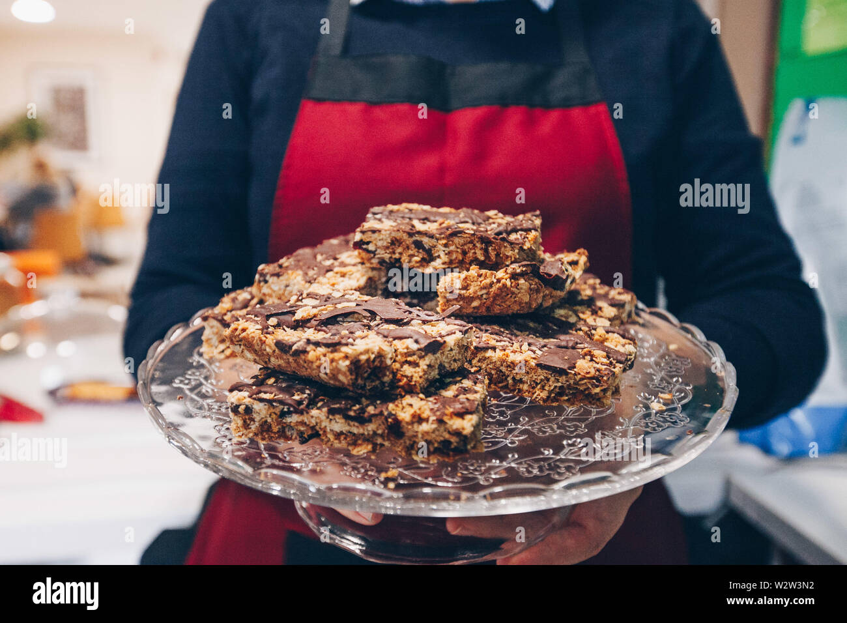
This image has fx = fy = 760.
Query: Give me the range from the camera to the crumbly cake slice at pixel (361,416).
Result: 40.3cm
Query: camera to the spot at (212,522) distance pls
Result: 59.6cm
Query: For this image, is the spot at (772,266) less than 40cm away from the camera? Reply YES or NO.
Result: NO
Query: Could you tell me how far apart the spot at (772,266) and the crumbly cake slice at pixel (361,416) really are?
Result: 37.9cm
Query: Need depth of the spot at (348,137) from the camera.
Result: 58.5cm
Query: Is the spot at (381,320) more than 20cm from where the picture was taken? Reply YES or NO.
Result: YES
